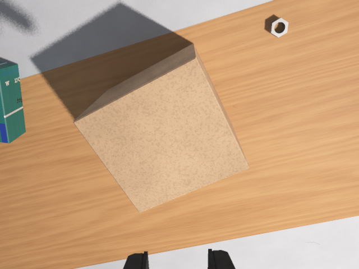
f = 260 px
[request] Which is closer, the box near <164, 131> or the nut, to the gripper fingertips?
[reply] The box
